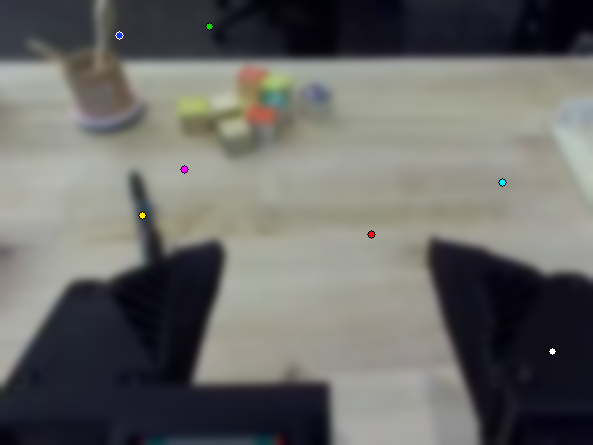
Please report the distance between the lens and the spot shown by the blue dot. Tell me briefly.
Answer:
About 242.1 centimetres.
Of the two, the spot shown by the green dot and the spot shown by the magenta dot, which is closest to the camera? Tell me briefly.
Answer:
That would be the spot shown by the magenta dot.
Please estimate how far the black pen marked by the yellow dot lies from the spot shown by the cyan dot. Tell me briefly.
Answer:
approx 37.2 centimetres
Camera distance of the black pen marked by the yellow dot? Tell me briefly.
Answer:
The black pen marked by the yellow dot sits about 43.8 centimetres away.
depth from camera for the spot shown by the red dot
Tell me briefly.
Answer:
About 43.2 centimetres.
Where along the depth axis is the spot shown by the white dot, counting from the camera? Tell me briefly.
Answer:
I'd say 10.8 centimetres.
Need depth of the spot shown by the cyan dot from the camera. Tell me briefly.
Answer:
Somewhere near 47.7 centimetres.
